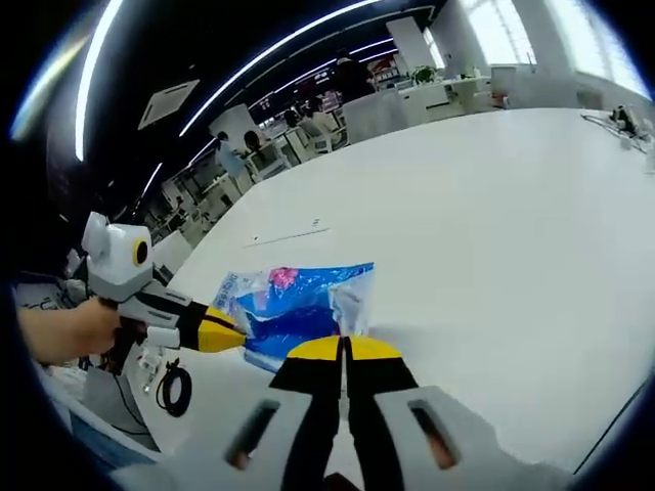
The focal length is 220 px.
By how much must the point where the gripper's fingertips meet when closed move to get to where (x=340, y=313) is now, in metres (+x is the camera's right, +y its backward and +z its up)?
(-0.010, 0.000, 0.009)

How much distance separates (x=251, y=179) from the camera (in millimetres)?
3548

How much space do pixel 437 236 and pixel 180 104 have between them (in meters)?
4.197

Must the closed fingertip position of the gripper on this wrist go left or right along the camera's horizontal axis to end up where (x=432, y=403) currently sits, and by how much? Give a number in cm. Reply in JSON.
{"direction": "right", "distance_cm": 1.8}

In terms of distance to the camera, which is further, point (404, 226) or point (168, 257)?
point (168, 257)

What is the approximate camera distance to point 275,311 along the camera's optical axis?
175 mm

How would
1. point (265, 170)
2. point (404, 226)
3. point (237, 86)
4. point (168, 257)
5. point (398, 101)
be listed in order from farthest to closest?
point (237, 86) → point (265, 170) → point (168, 257) → point (398, 101) → point (404, 226)

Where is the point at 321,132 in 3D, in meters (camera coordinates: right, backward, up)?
(-0.213, -2.476, 1.345)

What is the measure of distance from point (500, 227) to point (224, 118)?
6.027 m

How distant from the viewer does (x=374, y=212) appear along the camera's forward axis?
39.9cm

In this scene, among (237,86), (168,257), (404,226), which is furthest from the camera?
(237,86)

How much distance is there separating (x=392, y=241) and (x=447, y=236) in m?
0.084

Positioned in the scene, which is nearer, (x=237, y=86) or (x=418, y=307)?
(x=418, y=307)

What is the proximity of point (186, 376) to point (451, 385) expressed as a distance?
16.39 inches

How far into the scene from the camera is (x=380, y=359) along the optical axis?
79mm

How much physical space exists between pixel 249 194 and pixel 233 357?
3.131 ft

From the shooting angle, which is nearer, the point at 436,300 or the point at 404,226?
the point at 436,300

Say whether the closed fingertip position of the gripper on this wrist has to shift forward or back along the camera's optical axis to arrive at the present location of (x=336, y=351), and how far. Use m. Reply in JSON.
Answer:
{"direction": "back", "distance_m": 0.037}

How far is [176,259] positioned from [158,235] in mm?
3392

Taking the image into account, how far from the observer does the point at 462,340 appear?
16.6cm

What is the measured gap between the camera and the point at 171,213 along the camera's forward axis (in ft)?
13.727

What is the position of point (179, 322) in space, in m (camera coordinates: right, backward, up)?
(-0.142, -0.142, -0.075)

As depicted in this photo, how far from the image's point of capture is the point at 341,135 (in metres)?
2.588

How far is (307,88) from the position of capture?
2702 mm

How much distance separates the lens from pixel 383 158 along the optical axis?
60.5 centimetres

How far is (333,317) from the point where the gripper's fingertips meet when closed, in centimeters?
1.9

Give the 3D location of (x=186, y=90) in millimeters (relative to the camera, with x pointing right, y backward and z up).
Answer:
(-2373, -2100, 2321)
